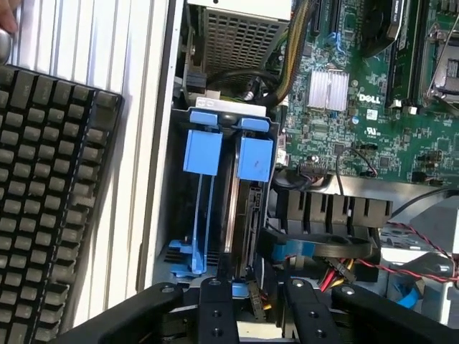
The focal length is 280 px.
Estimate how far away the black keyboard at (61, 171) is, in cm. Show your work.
Actual size ≈ 25.6 cm
Edge pixels: (61, 79), (61, 319)
Size in pixels = 319 - 79 = 240 px
Depth = focal length × actual size / size in pixels = 280 × 25.6 / 240 = 29.9 cm
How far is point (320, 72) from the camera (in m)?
0.32
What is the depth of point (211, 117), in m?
0.17
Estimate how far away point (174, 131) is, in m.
0.19
